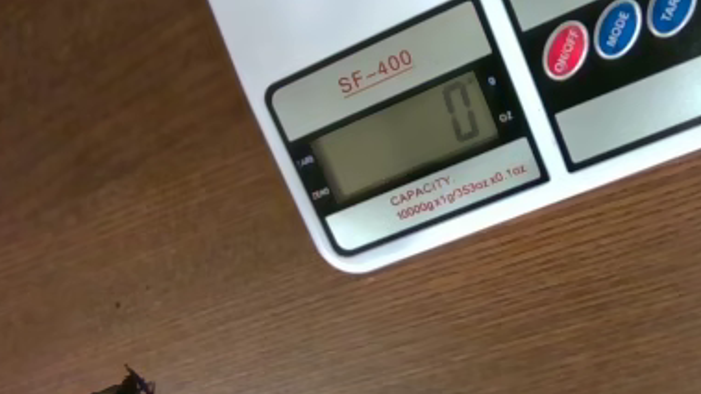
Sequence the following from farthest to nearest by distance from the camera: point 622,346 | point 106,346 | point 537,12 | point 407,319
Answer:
point 106,346 > point 407,319 > point 622,346 > point 537,12

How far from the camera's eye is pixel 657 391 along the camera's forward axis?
173 mm

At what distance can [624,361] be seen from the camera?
6.93 inches

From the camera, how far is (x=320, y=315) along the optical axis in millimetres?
209

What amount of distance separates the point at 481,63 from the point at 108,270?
15.8 centimetres

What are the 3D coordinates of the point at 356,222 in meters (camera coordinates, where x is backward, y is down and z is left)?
(-0.184, 0.008, -0.002)

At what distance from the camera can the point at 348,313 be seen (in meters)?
0.206

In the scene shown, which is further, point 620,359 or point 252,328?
point 252,328

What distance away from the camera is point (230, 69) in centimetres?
21.1

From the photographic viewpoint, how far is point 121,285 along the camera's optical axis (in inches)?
9.25

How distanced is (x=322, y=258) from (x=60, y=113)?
111 mm

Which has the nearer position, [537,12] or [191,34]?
[537,12]

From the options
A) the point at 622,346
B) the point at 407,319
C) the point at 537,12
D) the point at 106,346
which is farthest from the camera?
the point at 106,346

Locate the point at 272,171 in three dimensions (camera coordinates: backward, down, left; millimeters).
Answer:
(-209, -9, 25)

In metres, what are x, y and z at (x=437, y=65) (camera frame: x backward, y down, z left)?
(-0.166, -0.036, -0.024)

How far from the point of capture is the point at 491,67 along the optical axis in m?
0.162

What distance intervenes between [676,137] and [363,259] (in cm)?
9.7

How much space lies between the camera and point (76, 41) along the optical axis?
0.755ft

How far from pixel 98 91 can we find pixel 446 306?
0.144 metres

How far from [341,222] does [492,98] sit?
5.9 centimetres

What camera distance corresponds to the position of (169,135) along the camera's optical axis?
22.1 centimetres

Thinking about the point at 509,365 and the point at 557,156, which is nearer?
the point at 557,156
